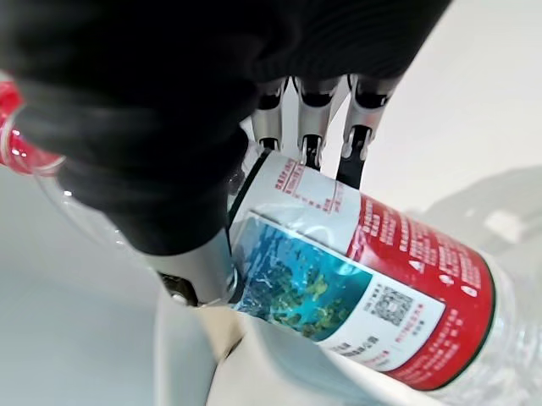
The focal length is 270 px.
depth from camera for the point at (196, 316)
Approximately 820 mm.
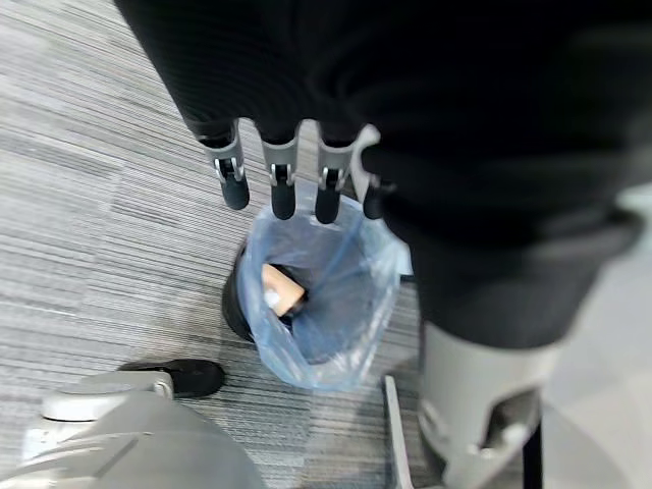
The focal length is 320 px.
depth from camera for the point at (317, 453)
Approximately 631 mm.
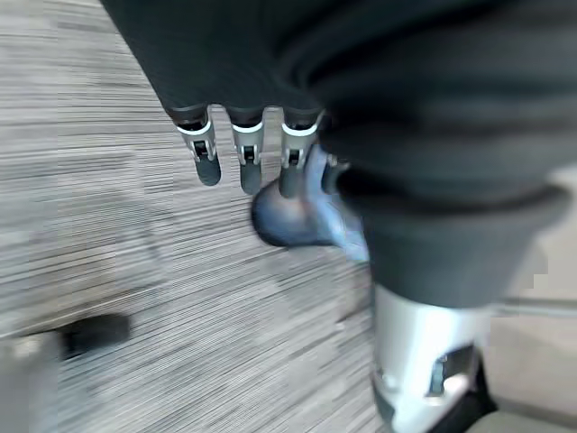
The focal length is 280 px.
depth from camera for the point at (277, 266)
Approximately 679 mm.
